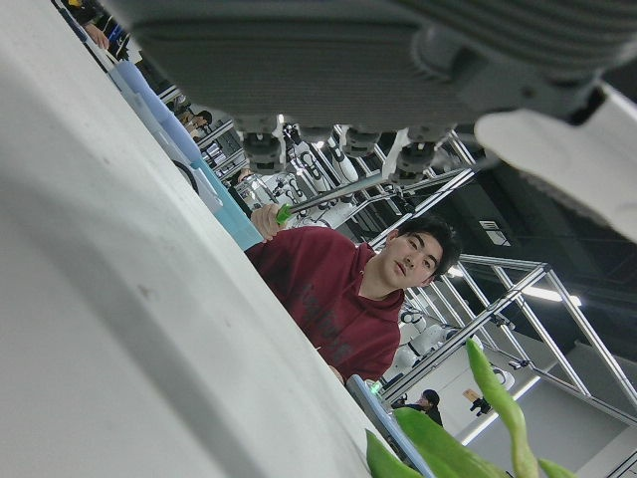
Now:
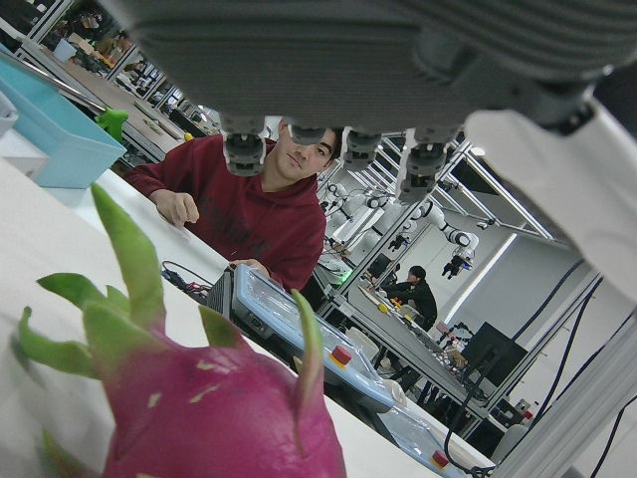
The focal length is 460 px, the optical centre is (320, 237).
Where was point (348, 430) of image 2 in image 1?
out of view
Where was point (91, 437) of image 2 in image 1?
out of view
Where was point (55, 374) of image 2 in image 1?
out of view
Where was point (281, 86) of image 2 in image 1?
on the gripper
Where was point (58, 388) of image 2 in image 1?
out of view
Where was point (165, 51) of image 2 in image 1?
on the gripper
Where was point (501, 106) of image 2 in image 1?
on the gripper
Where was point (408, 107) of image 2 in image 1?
on the gripper
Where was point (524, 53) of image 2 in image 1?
on the gripper
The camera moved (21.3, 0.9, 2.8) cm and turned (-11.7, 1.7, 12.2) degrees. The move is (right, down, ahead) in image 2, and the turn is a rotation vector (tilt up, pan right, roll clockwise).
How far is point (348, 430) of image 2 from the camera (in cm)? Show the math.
Match in image 1: out of view, so can't triangulate
Estimated depth ~ 52.2 cm
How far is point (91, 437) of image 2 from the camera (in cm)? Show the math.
Match in image 1: out of view, so can't triangulate
Estimated depth ~ 24.0 cm
